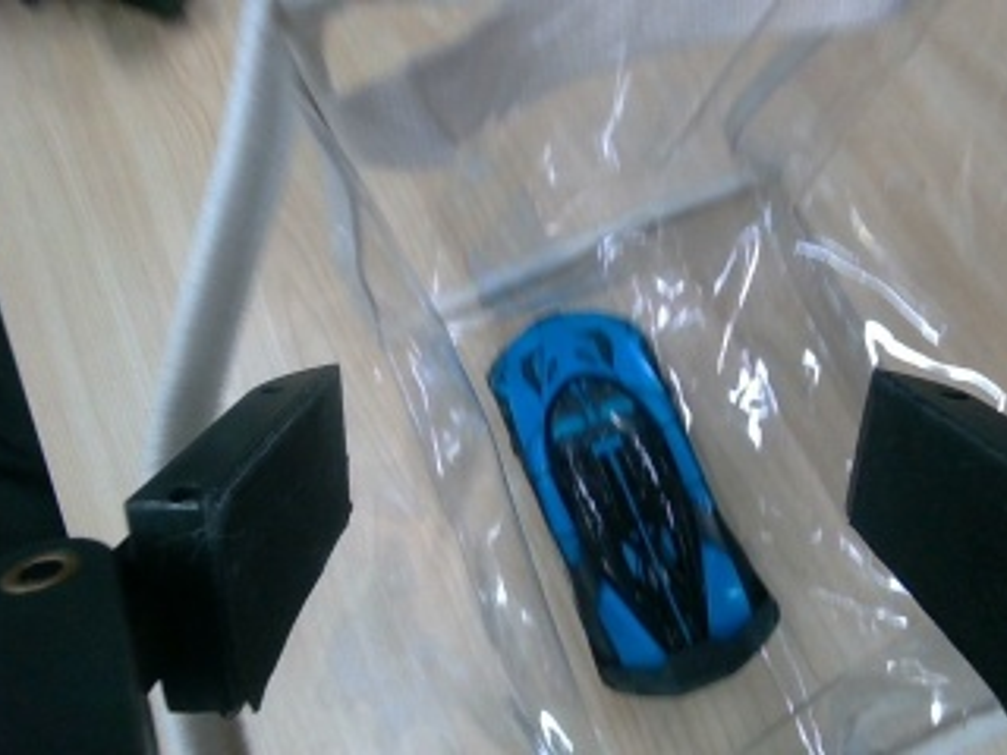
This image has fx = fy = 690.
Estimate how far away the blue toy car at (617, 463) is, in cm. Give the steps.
True size ≈ 14.9 cm
Edges: (558, 316), (706, 684)
Size in pixels = √((706 - 558)² + (684 - 316)²) = 397 px
Distance from the camera = focal length · true size / size in pixels = 690 · 14.9 / 397 = 25.9 cm
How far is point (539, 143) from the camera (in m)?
0.327
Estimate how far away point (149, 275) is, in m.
0.316
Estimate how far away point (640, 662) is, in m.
0.241
